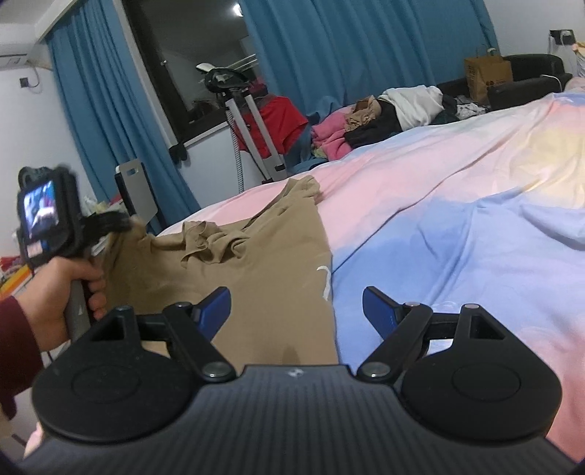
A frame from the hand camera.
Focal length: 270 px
Find the depth of pixel x=225, y=217. (in centimetres)
=> 56
Which is closer: pixel x=498, y=303, pixel x=320, y=121?
=> pixel x=498, y=303
what's the real distance pixel x=136, y=156 to pixel x=498, y=303
(in centimetres)
=> 197
How far is pixel x=138, y=20 from me, looking through this camera, in centimetres?
=> 134
Between pixel x=138, y=20 and pixel x=289, y=82, what's the distance, in centimetres?
=> 138
